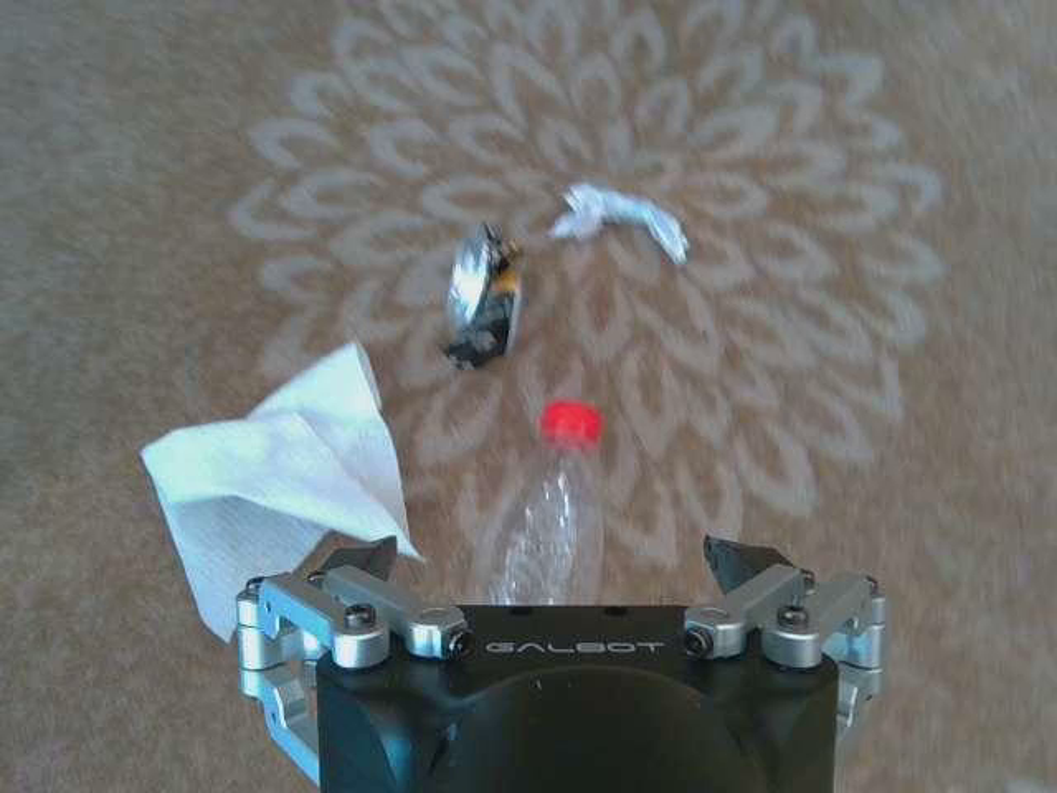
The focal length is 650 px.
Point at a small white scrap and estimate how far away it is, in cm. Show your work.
Position in the image: (620, 213)
Endpoints: (568, 209), (686, 235)
Apparent span = √((686 - 568)² + (235 - 209)²) = 121 px
Real span ≈ 7.4 cm
Depth = focal length · real span / apparent span = 650 · 7.4 / 121 = 39.8 cm
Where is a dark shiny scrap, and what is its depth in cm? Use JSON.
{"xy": [481, 293], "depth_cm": 33.3}
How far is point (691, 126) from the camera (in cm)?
42.9
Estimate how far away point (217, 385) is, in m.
0.371
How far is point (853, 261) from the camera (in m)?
0.409
